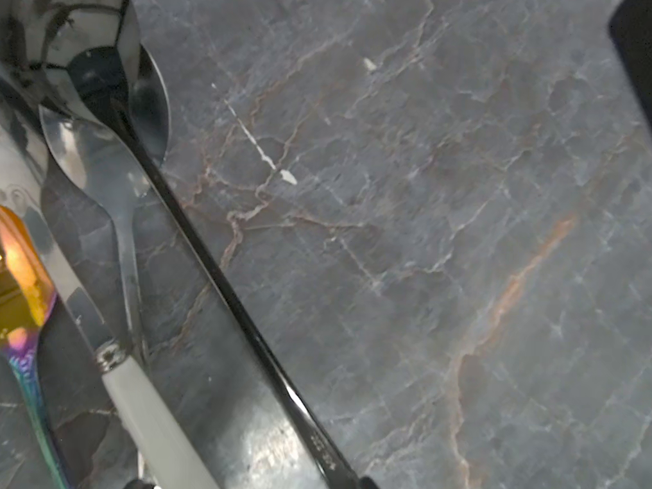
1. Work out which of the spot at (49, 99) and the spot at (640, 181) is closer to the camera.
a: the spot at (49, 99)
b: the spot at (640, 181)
a
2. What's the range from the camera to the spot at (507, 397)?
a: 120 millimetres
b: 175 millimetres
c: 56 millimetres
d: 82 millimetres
b
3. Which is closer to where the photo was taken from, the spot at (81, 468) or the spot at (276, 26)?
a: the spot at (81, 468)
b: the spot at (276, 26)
a
